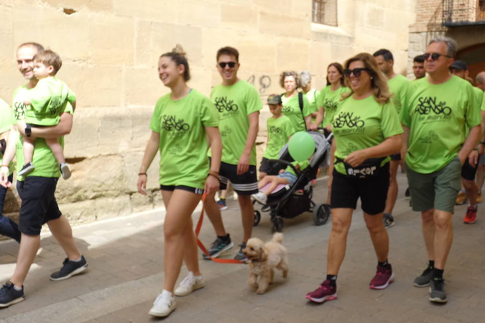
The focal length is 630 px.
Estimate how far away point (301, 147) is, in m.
6.97
